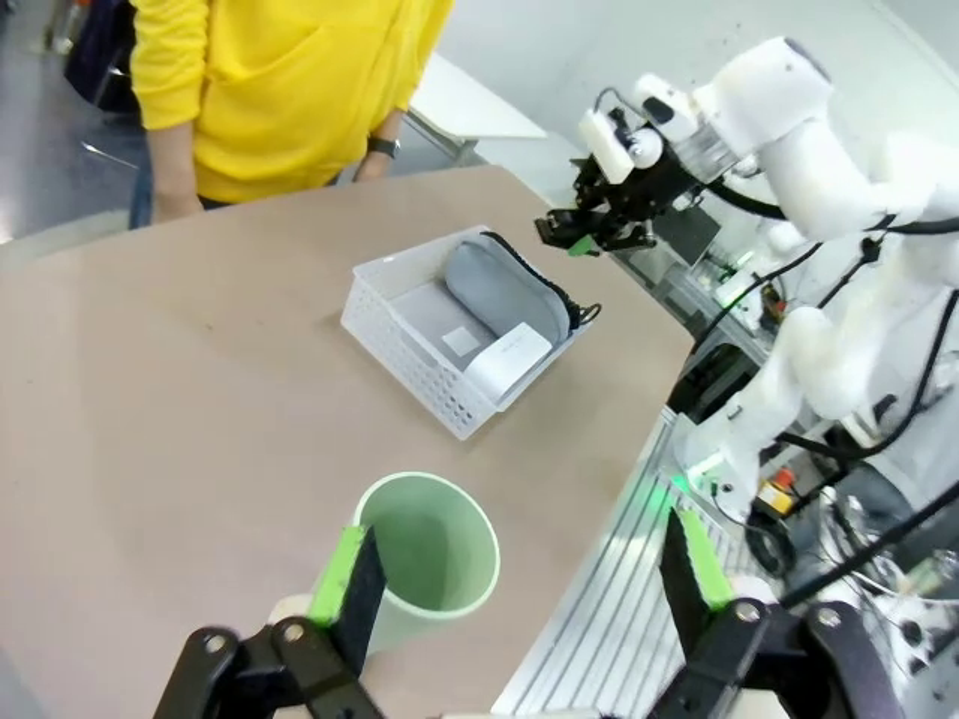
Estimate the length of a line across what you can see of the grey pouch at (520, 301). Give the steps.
True size ≈ 18.5 cm
Endpoints: (453, 254), (569, 335)
Apparent size = √((569 - 453)² + (335 - 254)²) = 141 px
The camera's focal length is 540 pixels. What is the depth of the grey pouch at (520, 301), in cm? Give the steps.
Distance = focal length · true size / apparent size = 540 · 18.5 / 141 = 70.9 cm
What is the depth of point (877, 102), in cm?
224.6
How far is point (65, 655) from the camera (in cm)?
24.7
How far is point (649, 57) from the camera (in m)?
2.902
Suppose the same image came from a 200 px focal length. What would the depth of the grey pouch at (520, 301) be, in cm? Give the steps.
Distance = focal length · true size / apparent size = 200 · 18.5 / 141 = 26.2 cm
